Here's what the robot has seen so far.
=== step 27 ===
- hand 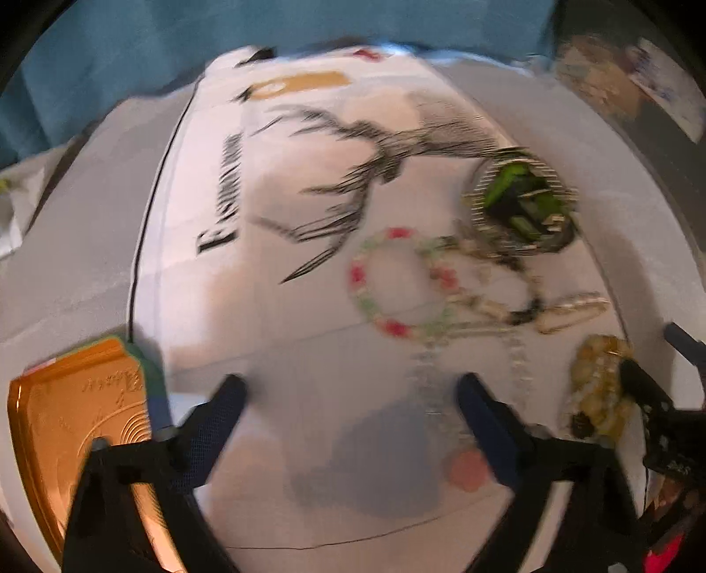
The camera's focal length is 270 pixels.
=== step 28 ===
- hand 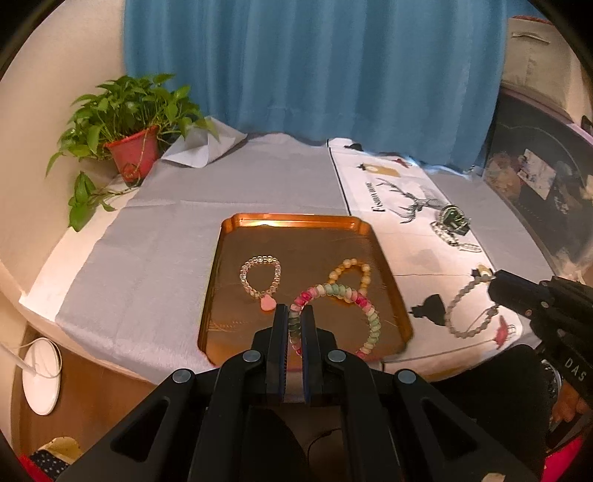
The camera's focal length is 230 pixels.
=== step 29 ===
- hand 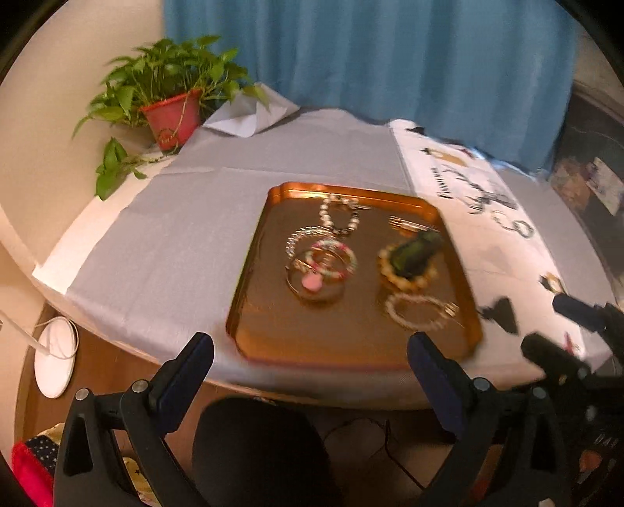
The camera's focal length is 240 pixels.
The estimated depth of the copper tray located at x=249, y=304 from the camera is 0.231m.
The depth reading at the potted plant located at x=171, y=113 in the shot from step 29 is 0.379m.
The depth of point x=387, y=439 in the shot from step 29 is 0.541m.
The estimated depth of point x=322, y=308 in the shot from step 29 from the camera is 0.230m.
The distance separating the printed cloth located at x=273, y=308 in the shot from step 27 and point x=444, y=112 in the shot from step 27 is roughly 0.228m.
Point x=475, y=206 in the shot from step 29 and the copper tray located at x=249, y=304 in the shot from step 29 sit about 0.418m from each other.
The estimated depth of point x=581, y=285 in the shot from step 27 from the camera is 0.131m.
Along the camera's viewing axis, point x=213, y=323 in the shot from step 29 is 0.215m out.
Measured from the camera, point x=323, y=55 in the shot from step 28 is 0.451m away.
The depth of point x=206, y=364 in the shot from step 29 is 0.097m.
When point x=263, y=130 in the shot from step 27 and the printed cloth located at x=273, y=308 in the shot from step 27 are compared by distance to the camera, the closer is the printed cloth located at x=273, y=308 in the shot from step 27.
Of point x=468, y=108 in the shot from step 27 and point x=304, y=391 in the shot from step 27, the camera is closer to point x=304, y=391 in the shot from step 27.
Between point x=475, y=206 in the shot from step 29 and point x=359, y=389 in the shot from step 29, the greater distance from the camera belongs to point x=475, y=206 in the shot from step 29.
